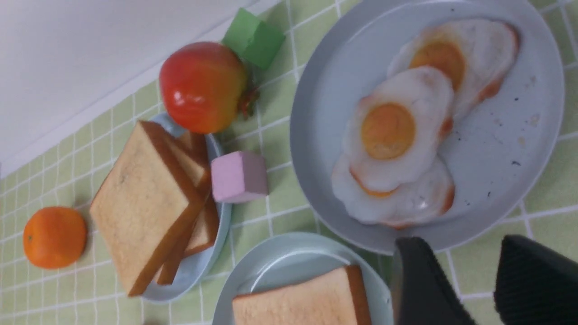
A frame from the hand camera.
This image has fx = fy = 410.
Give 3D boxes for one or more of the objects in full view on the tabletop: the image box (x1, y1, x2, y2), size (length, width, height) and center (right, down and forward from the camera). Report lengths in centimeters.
pink cube: [211, 151, 268, 203]; [3.9, 3.4, 3.6]; [-3.9, 1.5, 35.3] cm
green block: [222, 8, 285, 70]; [3.6, 3.4, 3.3]; [-3.0, -10.9, 37.1] cm

